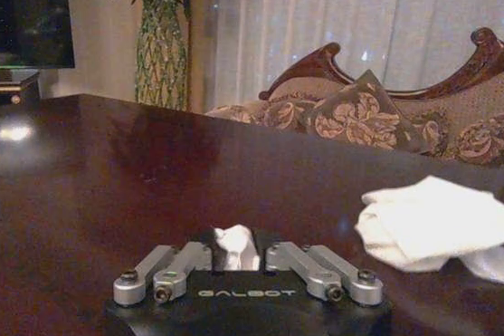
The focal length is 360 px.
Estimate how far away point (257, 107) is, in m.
1.715
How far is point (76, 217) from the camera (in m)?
0.261
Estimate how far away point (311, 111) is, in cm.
142.1
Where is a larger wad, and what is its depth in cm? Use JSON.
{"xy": [434, 222], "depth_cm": 20.2}
